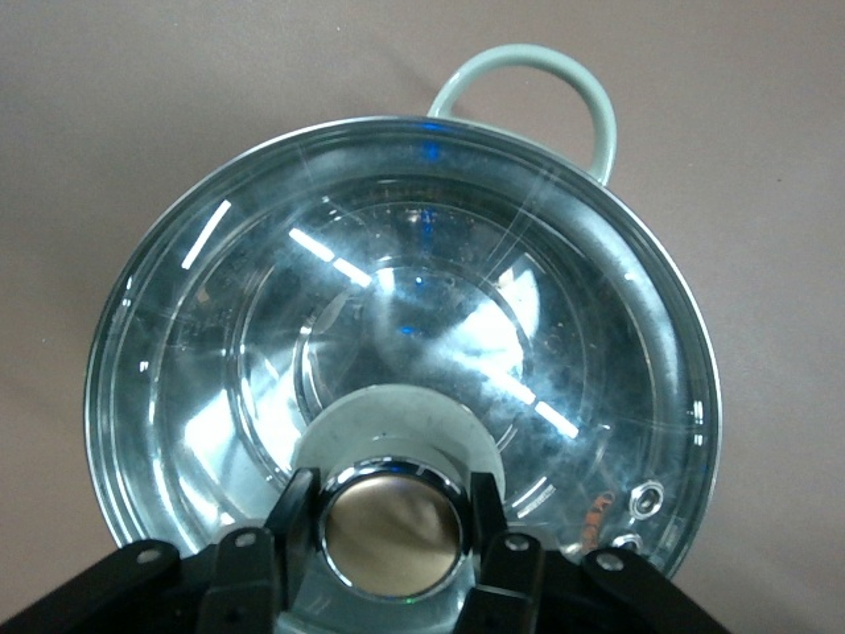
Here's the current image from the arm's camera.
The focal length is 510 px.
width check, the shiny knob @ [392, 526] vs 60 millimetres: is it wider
Nope.
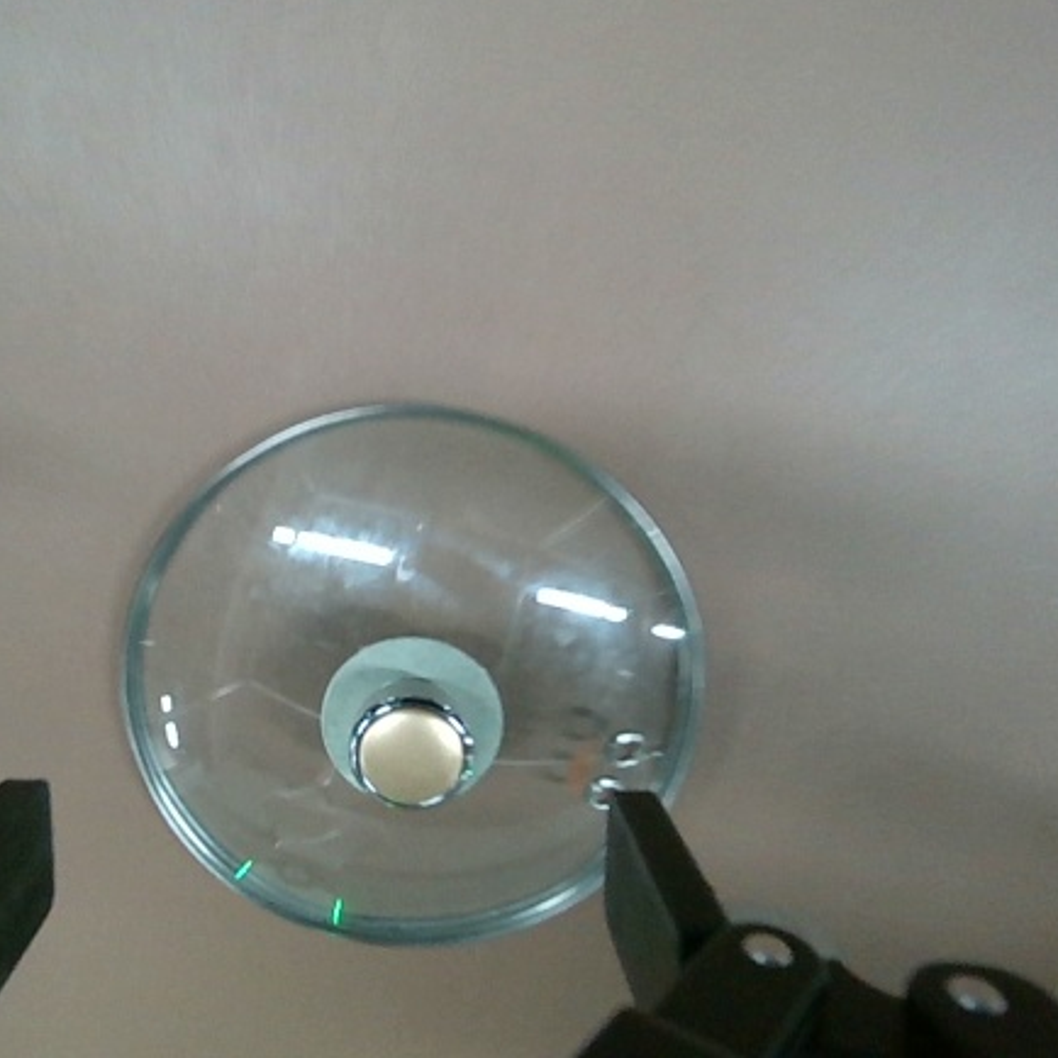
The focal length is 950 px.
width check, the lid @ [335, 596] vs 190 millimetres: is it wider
Yep.
